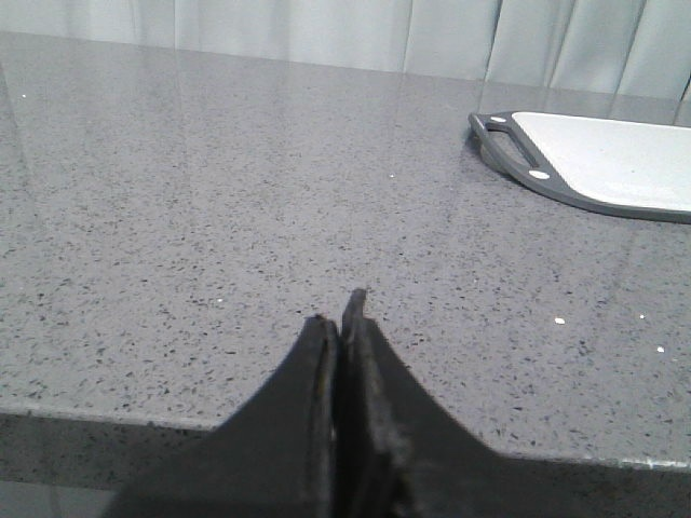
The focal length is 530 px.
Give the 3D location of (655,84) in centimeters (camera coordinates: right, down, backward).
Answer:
(42.8, -20.8, -73.8)

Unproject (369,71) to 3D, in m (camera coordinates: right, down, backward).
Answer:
(0.032, -0.224, -0.728)

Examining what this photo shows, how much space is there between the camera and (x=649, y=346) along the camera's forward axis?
239 mm

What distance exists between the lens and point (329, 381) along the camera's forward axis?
0.098 m

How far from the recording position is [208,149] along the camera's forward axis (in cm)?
40.6

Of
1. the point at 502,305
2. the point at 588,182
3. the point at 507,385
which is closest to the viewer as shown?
the point at 507,385

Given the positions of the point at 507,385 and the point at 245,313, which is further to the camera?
the point at 245,313

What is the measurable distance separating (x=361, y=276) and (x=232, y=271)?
0.064 m

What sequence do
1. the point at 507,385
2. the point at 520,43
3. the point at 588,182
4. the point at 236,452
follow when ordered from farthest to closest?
the point at 520,43 → the point at 588,182 → the point at 507,385 → the point at 236,452

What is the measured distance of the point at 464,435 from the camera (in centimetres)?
7.0

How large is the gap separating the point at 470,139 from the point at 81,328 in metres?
0.374

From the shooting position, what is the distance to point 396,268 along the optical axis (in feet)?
0.912

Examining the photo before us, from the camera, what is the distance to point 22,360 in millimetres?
197

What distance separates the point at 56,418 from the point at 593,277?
0.258 m

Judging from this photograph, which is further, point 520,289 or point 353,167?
point 353,167

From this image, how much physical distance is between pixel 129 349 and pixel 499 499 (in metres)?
0.184

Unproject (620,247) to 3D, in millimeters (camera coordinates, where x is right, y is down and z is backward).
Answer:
(166, 8, -323)

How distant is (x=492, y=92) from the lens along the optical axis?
683 millimetres

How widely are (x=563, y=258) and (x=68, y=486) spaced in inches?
10.28

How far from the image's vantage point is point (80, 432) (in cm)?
17.9

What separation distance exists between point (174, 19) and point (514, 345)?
656 mm

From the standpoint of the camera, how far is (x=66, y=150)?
37.8cm

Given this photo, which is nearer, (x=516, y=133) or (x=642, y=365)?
(x=642, y=365)
